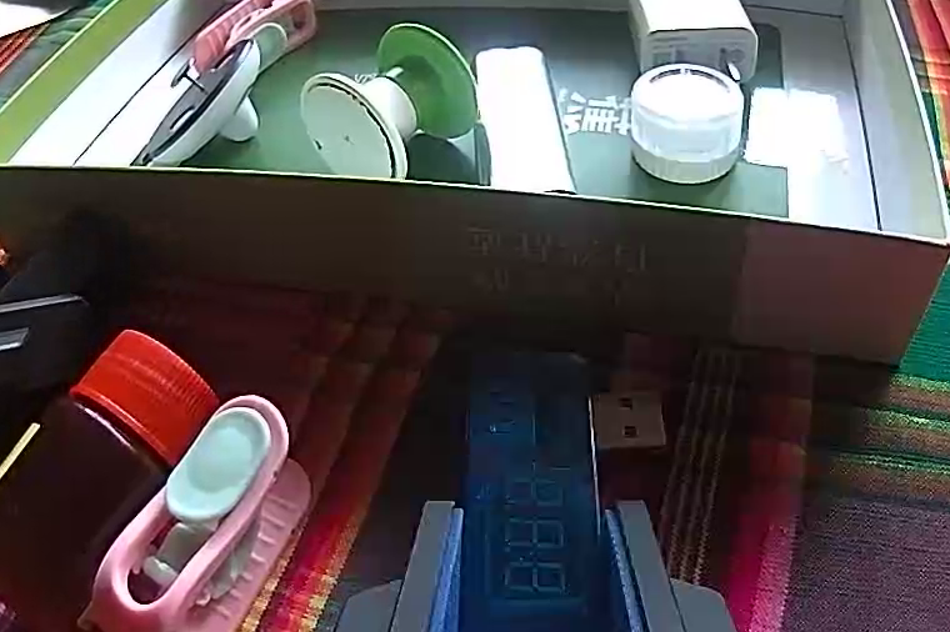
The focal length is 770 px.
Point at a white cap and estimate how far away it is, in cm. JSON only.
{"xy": [686, 113], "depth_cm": 17.2}
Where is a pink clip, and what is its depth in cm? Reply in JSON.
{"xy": [179, 626], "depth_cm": 10.9}
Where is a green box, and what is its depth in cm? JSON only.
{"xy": [831, 276], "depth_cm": 13.1}
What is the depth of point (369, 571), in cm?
13.0
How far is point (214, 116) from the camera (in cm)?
18.9
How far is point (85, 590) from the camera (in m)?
0.112
